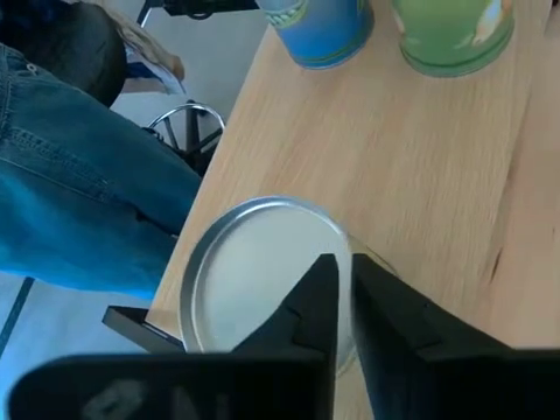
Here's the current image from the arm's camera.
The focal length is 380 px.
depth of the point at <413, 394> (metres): 0.061
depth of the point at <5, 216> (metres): 0.605
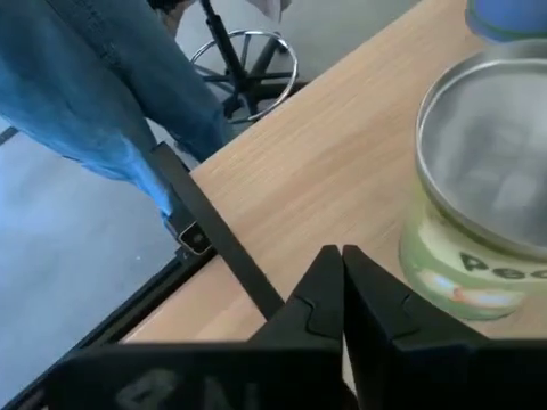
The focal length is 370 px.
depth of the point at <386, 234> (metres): 0.190
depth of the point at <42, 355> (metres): 1.301
